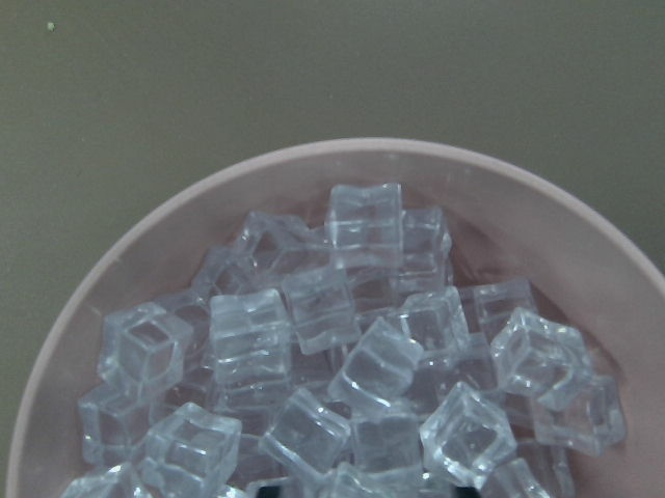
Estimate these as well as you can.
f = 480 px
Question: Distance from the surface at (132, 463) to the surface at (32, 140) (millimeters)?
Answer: roughly 172 millimetres

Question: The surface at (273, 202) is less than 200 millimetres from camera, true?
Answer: yes

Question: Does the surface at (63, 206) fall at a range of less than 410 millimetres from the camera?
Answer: yes

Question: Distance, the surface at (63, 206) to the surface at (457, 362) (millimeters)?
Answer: roughly 199 millimetres

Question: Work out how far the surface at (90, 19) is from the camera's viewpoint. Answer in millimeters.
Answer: roughly 243 millimetres

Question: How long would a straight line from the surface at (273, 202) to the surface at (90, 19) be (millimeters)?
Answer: roughly 171 millimetres

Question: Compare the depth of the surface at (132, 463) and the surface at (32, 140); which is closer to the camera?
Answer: the surface at (132, 463)

